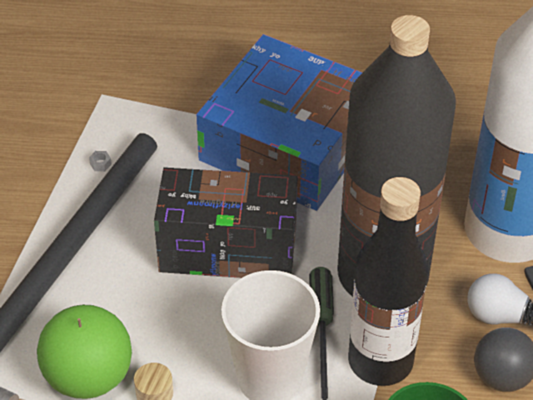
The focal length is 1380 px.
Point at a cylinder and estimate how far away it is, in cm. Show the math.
Pixel: (153, 382)
Edge pixels: (134, 381), (171, 381)
Apparent size = 171 - 134 = 37 px
True size ~ 3.3 cm
Depth = focal length * true size / apparent size = 1380 * 3.3 / 37 = 123.1 cm
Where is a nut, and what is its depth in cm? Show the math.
Pixel: (100, 157)
Edge pixels: (89, 161), (110, 161)
Apparent size = 110 - 89 = 21 px
True size ~ 2.1 cm
Depth = focal length * true size / apparent size = 1380 * 2.1 / 21 = 138.0 cm
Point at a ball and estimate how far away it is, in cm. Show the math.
Pixel: (505, 359)
Edge pixels: (503, 327), (503, 391)
Apparent size = 391 - 327 = 64 px
True size ~ 5.5 cm
Depth = focal length * true size / apparent size = 1380 * 5.5 / 64 = 118.6 cm
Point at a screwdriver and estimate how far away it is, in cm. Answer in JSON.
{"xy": [326, 305], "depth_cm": 126.3}
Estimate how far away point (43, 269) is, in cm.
128.2
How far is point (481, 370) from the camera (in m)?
1.20
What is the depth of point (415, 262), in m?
1.12
